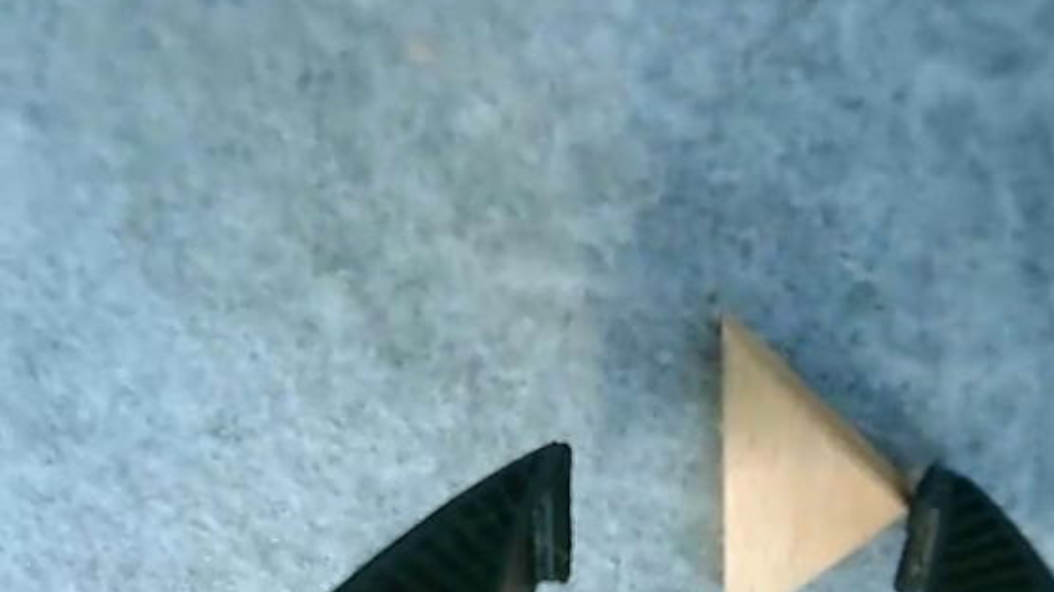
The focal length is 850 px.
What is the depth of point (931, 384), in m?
0.11
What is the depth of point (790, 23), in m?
0.10
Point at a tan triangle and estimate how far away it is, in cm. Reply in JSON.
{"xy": [811, 492], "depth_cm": 11.8}
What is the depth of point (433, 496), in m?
0.14
